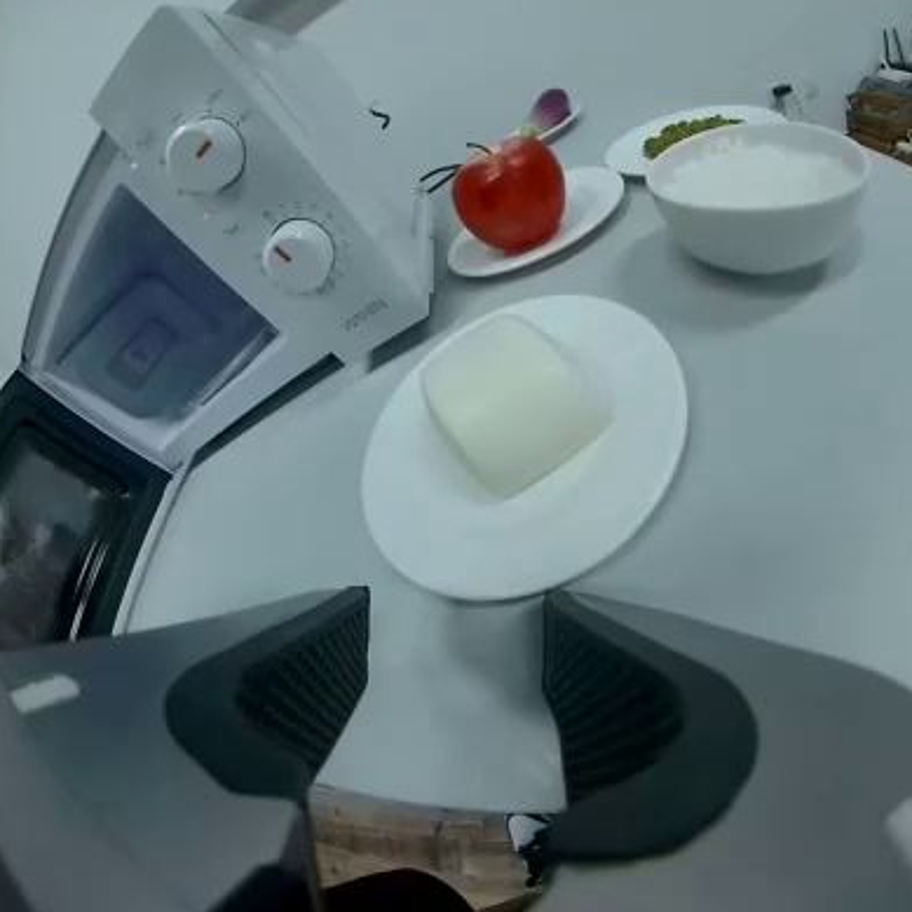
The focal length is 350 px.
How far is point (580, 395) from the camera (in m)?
0.127
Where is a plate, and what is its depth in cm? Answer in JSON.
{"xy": [463, 545], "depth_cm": 13.7}
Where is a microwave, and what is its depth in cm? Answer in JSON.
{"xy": [256, 146], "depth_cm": 14.0}
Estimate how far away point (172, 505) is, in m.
0.364
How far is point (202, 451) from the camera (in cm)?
39.0
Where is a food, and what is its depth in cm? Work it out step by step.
Pixel: (509, 409)
Opposite edges: (451, 447), (566, 358)
Size in pixels = √((566 − 451)² + (447 − 358)²) = 145 px
Actual size ≈ 5.4 cm
Distance = focal length × actual size ÷ size in pixels = 350 × 5.4 ÷ 145 = 13.0 cm
